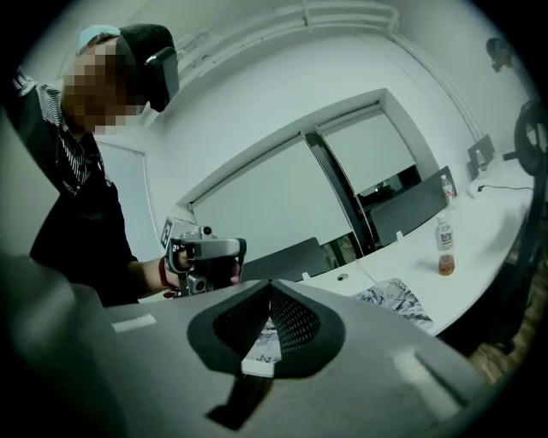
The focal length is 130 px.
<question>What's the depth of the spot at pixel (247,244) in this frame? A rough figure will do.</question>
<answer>108 centimeters.</answer>
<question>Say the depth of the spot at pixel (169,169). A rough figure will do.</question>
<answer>113 centimeters.</answer>
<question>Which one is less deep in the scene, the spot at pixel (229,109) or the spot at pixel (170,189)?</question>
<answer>The spot at pixel (229,109).</answer>
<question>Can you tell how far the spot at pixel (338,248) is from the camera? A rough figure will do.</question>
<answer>101 centimeters.</answer>
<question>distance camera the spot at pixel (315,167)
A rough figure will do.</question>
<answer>91 centimeters.</answer>
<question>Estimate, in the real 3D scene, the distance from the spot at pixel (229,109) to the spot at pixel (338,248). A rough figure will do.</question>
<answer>153 centimeters.</answer>
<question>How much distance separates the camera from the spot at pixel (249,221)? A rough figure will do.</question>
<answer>106 centimeters.</answer>
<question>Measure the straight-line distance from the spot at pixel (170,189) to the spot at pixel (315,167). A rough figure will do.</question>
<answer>138 centimeters.</answer>
